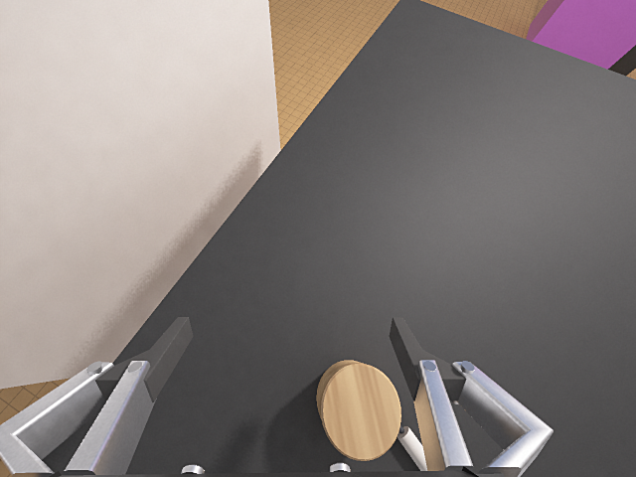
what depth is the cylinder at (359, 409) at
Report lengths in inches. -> 5.8
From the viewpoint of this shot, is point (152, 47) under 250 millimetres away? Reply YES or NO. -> NO
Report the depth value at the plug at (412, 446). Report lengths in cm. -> 16.4
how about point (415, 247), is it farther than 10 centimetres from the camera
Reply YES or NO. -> YES
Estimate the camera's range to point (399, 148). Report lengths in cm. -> 28.3
